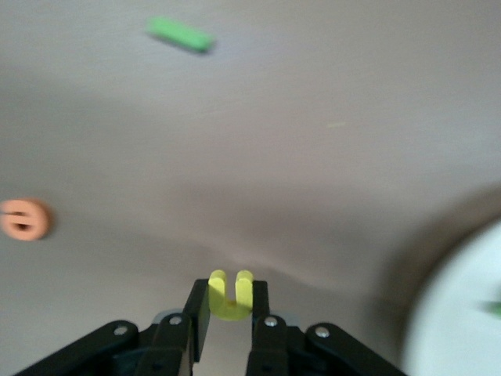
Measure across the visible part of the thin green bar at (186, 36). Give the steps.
Physical span ≈ 3.7 cm
Edges: (148, 22), (212, 46)
Span in the image = √((212 - 148)² + (46 - 22)²) = 68 px
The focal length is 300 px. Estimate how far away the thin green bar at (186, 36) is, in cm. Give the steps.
Depth = focal length · physical span / span in the image = 300 · 3.7 / 68 = 16.3 cm
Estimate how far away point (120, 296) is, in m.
0.20
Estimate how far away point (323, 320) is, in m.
0.20
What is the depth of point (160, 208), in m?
0.19
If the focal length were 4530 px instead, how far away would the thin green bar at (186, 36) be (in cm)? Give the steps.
Depth = focal length · physical span / span in the image = 4530 · 3.7 / 68 = 246.5 cm
